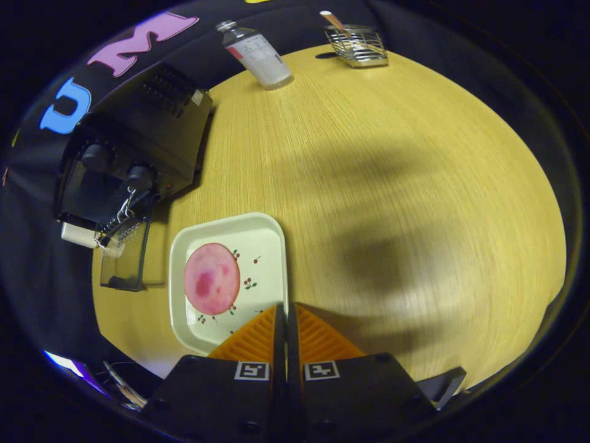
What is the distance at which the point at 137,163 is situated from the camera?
16.8cm

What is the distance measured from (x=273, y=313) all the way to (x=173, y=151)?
0.750ft

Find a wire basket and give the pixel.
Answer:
[358,45]

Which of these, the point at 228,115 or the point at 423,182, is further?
the point at 228,115

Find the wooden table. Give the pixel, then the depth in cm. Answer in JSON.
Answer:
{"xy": [378, 184], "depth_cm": 15.5}

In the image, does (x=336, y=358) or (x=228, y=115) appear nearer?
(x=336, y=358)

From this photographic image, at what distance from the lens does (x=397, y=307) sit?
11.9cm

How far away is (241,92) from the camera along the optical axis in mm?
320

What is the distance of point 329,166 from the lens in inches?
7.05

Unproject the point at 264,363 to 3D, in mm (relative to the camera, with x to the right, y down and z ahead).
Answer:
(-12, 69, 64)

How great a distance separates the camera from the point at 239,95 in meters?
0.316

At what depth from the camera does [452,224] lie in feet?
0.391

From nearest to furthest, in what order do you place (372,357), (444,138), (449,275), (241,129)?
1. (372,357)
2. (449,275)
3. (444,138)
4. (241,129)

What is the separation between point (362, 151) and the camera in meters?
0.170

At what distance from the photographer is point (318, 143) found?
19.3 centimetres

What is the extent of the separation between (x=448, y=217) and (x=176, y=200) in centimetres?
33.8

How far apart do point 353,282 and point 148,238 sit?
32.5 cm

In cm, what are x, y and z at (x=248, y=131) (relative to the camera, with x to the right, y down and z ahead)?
(-6.3, -14.5, 25.1)

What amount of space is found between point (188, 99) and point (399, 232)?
35.8 cm

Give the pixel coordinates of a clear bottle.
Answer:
(259, 55)
